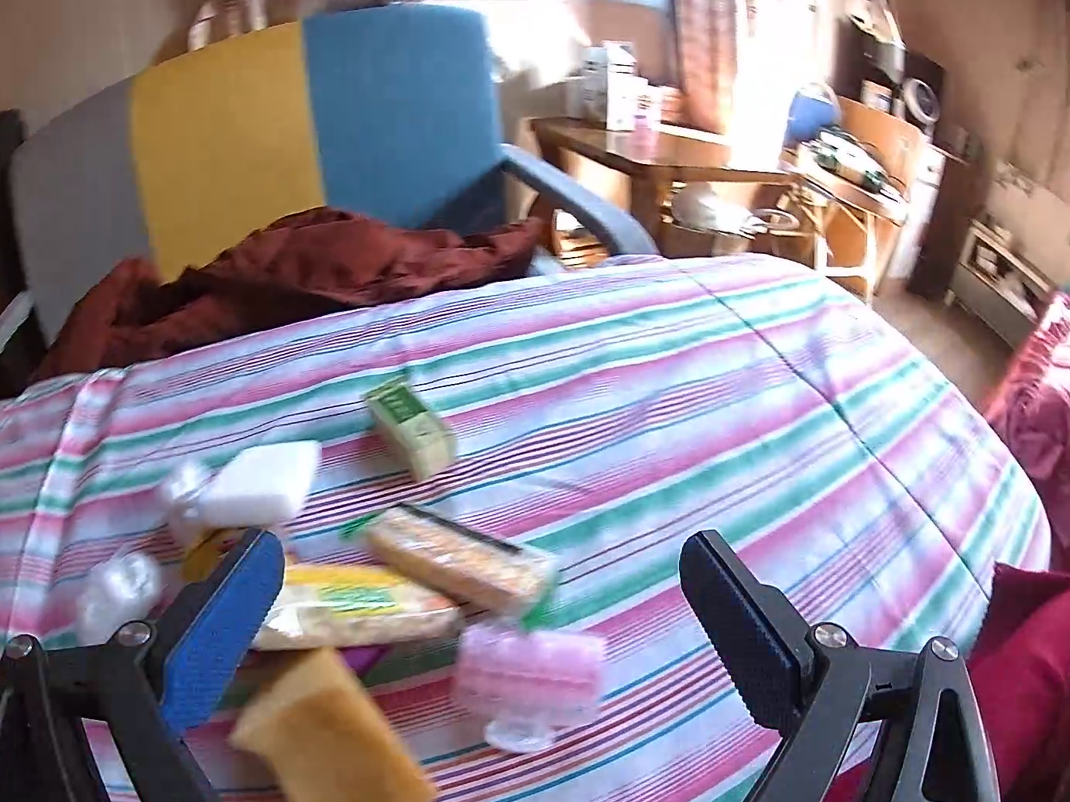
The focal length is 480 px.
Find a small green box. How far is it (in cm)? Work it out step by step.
Location: (409, 434)
Opposite edges: (389, 445), (432, 410)
Apparent size = √((432 − 389)² + (445 − 410)²) = 55 px
Real size ≈ 3.7 cm
Distance = focal length × real size / apparent size = 480 × 3.7 / 55 = 32.3 cm
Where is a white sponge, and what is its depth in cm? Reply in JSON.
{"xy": [262, 482], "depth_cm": 23.5}
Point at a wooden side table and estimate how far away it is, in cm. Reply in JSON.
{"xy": [646, 153], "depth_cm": 86.3}
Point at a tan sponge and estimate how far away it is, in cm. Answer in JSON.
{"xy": [332, 740], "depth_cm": 13.2}
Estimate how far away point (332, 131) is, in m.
0.789
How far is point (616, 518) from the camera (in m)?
0.277
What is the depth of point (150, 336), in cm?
47.0
